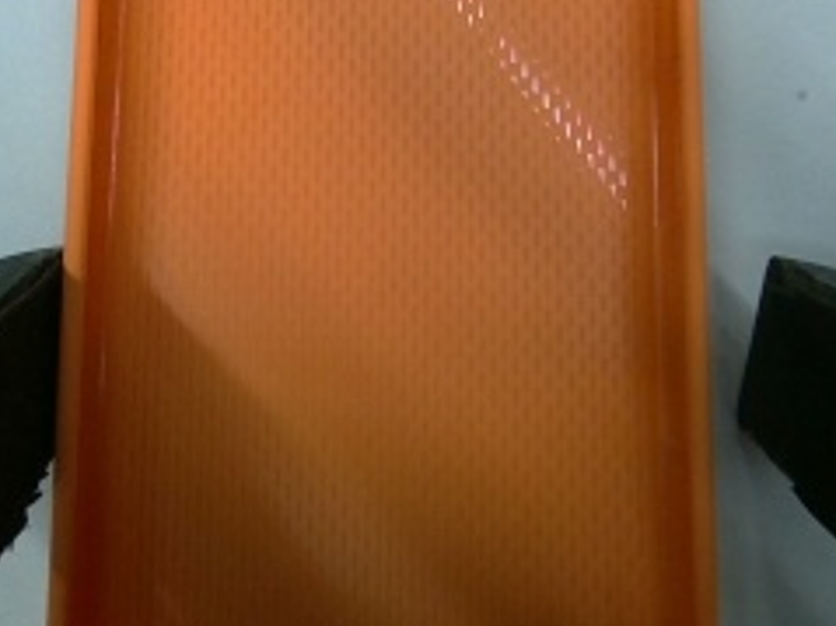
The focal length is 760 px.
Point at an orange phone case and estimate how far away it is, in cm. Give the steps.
Location: (386, 264)
Edge pixels: (68, 227), (704, 227)
Size in the image = 704 − 68 = 636 px
Real size ≈ 7.0 cm
Depth = focal length × real size / size in the image = 760 × 7.0 / 636 = 8.4 cm
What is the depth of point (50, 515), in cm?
8.4
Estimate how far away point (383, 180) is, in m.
0.087
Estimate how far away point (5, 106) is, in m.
0.102
